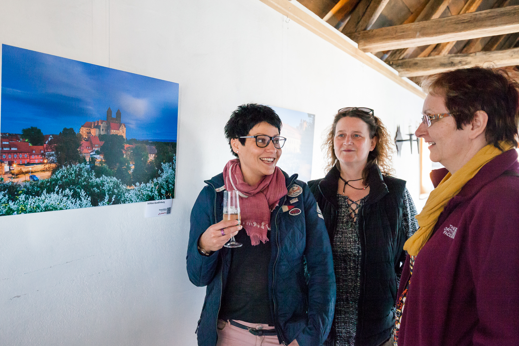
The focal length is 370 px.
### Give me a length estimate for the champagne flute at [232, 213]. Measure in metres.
0.170 metres

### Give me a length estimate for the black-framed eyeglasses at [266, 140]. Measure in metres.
0.165 metres

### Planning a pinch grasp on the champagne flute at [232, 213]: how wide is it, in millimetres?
47 millimetres

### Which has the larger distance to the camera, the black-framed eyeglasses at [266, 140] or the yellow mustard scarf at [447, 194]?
The black-framed eyeglasses

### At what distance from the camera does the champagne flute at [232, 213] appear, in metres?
1.104 metres

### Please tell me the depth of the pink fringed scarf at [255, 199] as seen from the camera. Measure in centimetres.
128.8 centimetres

